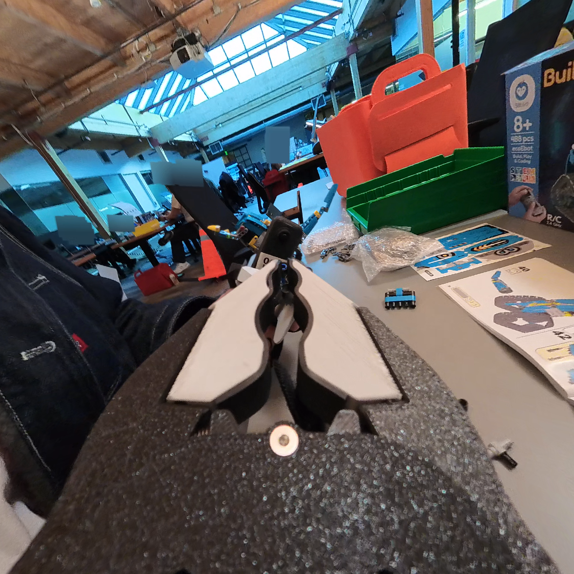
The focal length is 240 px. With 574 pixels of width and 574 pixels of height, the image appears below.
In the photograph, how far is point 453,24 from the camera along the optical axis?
1.95 metres

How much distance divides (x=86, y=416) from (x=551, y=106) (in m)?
0.65

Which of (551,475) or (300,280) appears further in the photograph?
(551,475)

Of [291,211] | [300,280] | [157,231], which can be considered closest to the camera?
[300,280]

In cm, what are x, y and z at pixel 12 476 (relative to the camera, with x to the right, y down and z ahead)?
(-21.8, 15.0, 19.1)

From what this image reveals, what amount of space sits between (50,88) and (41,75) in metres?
0.17

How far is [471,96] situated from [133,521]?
1.66 m

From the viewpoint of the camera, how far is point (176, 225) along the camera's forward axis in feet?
11.54

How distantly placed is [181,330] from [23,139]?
6.91 metres

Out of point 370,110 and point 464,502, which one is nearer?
point 464,502

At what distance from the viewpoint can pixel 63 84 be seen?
394.6 cm

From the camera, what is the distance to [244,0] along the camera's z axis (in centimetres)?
365.4

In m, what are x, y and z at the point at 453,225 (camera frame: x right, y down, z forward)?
(0.336, -0.124, 0.486)

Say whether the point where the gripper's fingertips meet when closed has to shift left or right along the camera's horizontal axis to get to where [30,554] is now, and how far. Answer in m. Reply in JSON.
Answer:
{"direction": "left", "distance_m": 0.043}

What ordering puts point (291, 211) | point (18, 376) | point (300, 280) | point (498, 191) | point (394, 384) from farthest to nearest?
1. point (291, 211)
2. point (498, 191)
3. point (18, 376)
4. point (300, 280)
5. point (394, 384)

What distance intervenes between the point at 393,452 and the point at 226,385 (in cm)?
4.3

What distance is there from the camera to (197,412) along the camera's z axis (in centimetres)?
6.1

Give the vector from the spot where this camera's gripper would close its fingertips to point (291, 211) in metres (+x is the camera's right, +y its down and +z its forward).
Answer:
(0.023, -0.363, 1.059)

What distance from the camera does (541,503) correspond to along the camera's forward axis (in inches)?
5.85

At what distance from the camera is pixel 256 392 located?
7.1 cm

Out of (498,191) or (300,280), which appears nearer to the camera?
(300,280)

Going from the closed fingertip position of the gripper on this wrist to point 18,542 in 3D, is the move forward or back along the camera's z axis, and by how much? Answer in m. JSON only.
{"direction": "forward", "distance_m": 0.030}

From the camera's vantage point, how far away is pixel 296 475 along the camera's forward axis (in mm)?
46

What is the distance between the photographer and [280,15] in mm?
4671

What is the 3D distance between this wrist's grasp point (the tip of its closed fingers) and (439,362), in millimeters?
209

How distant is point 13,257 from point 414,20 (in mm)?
7525

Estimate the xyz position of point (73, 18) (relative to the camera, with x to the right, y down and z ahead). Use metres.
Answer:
(-2.847, -3.581, 3.214)
